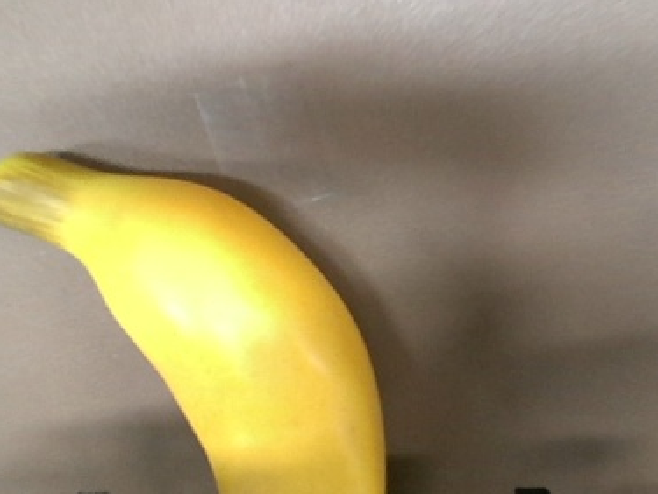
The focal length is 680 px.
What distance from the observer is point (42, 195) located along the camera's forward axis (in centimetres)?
14.5

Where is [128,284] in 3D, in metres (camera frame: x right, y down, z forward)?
(-0.039, 0.007, 0.134)

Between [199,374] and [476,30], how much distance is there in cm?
8.6

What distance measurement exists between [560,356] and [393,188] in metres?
0.05

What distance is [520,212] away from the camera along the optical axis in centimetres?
14.4

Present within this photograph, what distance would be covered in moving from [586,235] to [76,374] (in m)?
0.12

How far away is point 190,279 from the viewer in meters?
0.13

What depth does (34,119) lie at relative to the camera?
0.498ft

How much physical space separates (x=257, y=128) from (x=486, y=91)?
0.05 meters

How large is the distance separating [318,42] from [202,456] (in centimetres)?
10.5

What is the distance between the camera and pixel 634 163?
137 millimetres

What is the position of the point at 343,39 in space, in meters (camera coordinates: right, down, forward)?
(0.003, -0.042, 0.138)

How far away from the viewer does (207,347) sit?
129 millimetres

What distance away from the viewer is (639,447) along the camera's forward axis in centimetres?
15.6

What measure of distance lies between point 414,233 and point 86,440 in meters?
0.10

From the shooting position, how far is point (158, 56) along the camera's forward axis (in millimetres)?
144

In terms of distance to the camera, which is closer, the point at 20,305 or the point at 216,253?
the point at 216,253

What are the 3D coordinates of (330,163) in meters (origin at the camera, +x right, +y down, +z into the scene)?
(0.000, -0.018, 0.146)

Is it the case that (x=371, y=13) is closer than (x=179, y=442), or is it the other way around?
(x=371, y=13)

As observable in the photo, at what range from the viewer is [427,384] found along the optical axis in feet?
0.52

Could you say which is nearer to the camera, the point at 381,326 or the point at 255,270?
the point at 255,270
